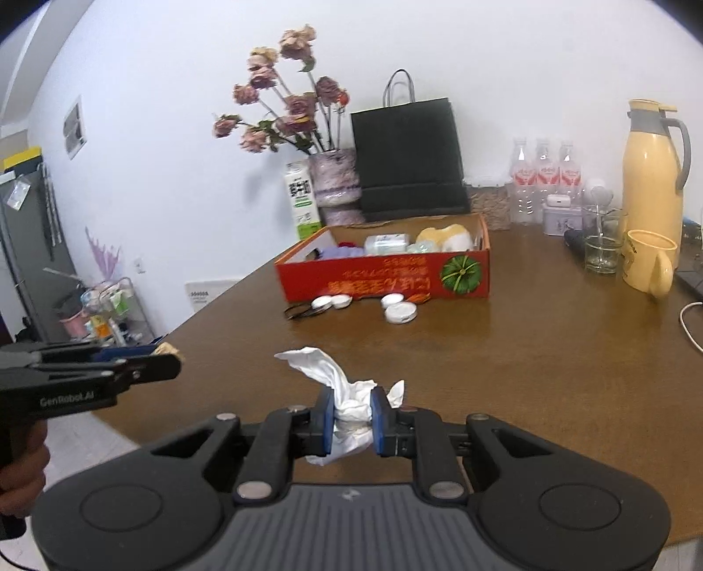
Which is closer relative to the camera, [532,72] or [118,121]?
[532,72]

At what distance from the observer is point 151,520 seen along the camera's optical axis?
41 millimetres

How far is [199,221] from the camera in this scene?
1.198m

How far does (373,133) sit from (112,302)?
62.69 inches

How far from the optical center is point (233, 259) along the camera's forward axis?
4.023 ft

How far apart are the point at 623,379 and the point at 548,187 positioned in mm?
585

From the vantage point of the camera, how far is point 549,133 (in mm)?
609

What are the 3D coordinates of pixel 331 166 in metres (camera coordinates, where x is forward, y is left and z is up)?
(0.769, 0.054, 0.384)

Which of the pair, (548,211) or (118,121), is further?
(118,121)

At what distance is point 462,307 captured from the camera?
42.8 cm

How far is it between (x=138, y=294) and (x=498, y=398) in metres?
1.992

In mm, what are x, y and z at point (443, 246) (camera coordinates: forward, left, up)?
(538, -155, 121)

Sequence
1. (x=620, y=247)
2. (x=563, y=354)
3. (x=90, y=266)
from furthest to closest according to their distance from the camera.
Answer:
1. (x=90, y=266)
2. (x=620, y=247)
3. (x=563, y=354)

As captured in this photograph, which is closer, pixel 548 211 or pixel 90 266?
pixel 548 211

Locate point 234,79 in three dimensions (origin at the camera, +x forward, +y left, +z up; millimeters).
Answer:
(836, 400, 802)

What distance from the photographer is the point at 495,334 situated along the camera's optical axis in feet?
1.174

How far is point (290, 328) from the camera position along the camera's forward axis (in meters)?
0.472

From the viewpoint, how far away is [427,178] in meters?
0.707

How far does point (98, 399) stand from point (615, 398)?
39.4 cm

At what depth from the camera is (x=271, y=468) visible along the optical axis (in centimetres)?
6.4

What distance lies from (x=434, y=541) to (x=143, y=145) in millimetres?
1645

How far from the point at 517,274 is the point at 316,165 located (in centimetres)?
57.5

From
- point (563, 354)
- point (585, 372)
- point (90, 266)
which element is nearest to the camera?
point (585, 372)
